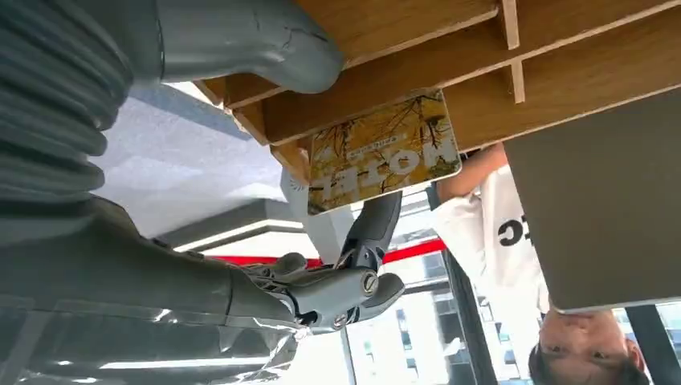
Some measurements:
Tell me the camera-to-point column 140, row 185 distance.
235.1 centimeters
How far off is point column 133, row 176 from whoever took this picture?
218.9 centimeters
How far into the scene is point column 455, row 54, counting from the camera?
12.4 centimeters
